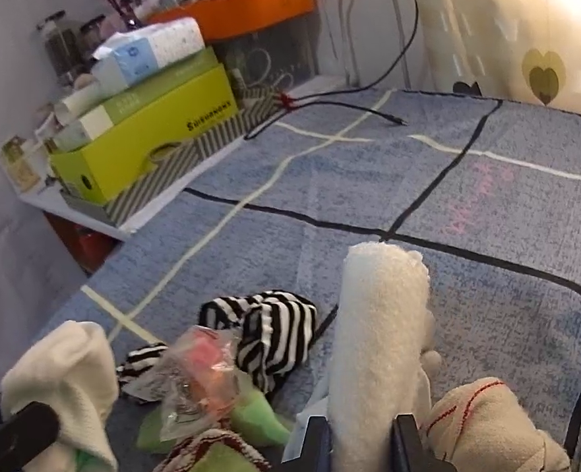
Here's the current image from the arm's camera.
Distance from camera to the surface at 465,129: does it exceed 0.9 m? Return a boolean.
false

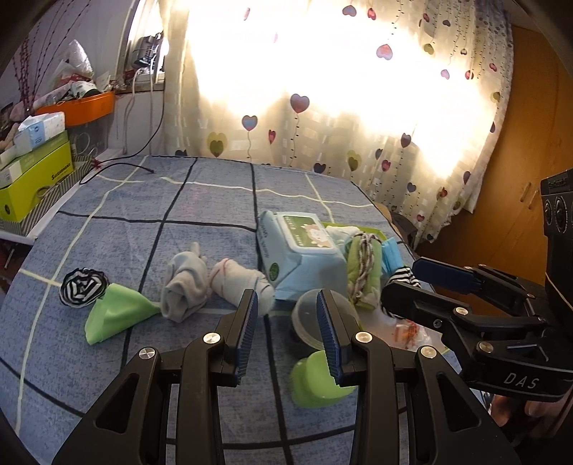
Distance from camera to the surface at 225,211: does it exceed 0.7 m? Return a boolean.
false

